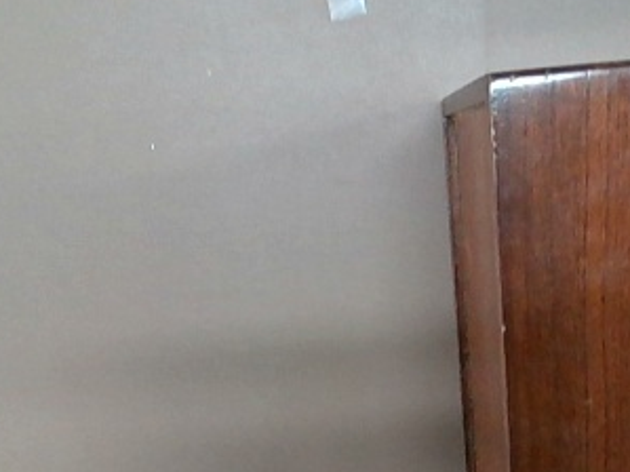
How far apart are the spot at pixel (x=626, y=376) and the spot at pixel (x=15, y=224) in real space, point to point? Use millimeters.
428
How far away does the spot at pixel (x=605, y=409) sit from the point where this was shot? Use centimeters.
37.4
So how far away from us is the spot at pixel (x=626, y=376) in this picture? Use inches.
14.6
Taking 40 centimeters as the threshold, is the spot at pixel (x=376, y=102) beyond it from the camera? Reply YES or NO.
YES
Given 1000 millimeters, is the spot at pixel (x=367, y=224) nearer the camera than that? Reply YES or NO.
YES
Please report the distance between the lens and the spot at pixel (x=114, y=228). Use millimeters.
589
